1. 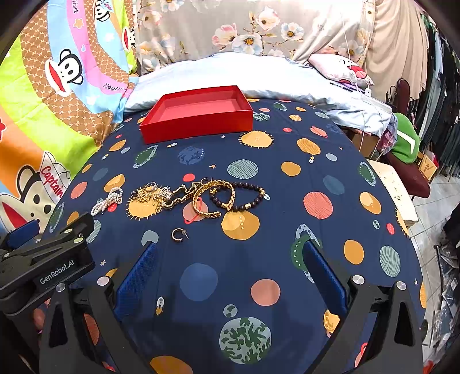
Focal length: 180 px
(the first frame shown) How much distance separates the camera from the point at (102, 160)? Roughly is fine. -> 335 mm
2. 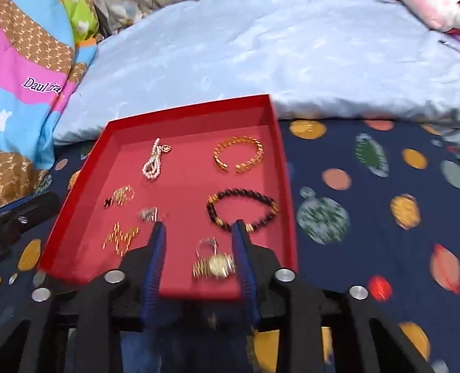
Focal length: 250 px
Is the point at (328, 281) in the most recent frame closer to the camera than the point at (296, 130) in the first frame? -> yes
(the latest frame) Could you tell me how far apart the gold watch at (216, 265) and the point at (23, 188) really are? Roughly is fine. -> 365 mm
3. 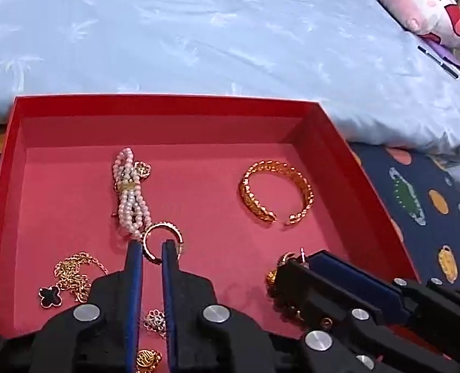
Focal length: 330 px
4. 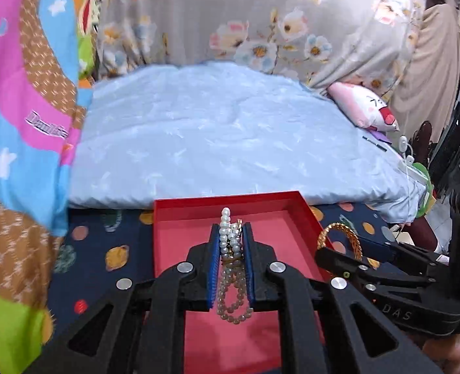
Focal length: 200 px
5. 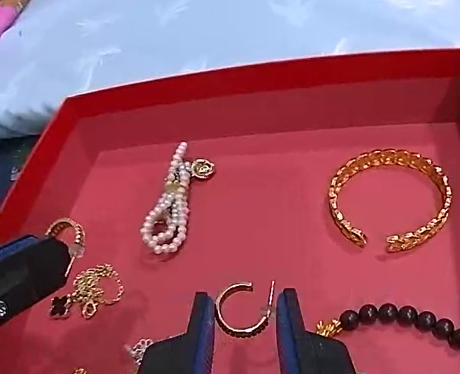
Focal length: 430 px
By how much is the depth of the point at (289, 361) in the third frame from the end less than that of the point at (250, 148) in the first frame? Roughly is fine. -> 249 mm
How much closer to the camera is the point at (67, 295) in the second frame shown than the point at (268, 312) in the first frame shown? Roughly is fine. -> 78 mm
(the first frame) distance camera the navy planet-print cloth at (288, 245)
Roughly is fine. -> 195 mm
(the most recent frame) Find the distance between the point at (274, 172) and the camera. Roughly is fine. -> 229 mm
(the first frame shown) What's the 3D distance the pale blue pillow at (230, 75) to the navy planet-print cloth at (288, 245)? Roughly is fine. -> 758 mm
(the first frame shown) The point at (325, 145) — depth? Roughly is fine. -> 338 mm
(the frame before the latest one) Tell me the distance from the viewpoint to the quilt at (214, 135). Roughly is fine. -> 450 mm
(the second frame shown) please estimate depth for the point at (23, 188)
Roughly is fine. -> 321 mm
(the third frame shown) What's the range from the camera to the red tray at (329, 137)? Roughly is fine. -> 262 mm
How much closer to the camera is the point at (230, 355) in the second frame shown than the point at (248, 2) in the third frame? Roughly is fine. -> 260 mm
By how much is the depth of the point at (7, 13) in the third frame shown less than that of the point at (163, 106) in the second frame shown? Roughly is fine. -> 107 mm
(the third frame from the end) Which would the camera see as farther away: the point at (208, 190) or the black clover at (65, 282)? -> the point at (208, 190)
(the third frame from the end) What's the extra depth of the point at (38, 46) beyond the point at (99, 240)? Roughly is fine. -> 41 mm
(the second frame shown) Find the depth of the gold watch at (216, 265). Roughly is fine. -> 209 mm
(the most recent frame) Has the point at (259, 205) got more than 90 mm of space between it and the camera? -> yes
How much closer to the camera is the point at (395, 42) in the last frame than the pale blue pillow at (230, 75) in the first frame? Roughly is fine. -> 445 mm
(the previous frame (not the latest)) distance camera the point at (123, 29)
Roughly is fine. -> 604 mm
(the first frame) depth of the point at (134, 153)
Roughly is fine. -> 339 mm
